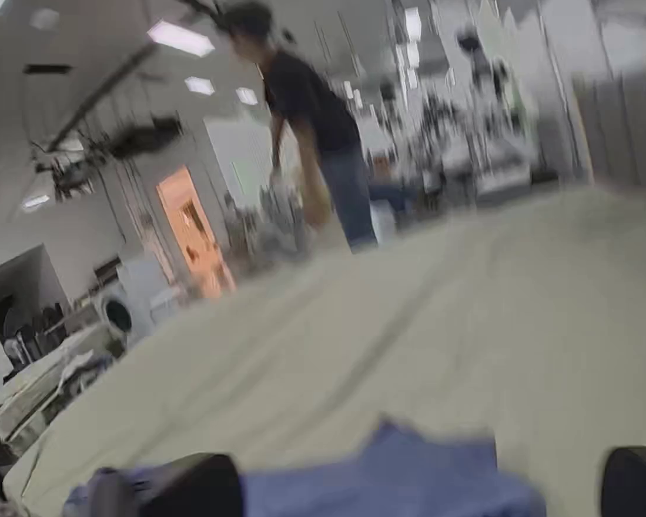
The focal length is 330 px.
The estimated distance from the surface at (124, 302) to the surface at (174, 49) is 359 centimetres.
Of the surface at (124, 302) and the surface at (147, 137), the lower depth value goes to the surface at (124, 302).
Relative to the camera, the surface at (534, 80) sits at a depth of 292 centimetres.
Comparing the surface at (174, 49) with the surface at (352, 386), the object at greater depth is the surface at (174, 49).
The picture puts the surface at (195, 199) at a depth of 792 centimetres.
The distance from the surface at (352, 386) to the surface at (534, 80) is 398 centimetres.
The distance between the lens and the surface at (622, 410) is 23 centimetres.
The actual distance between the surface at (147, 137) and the surface at (195, 199) is close to 192 centimetres.
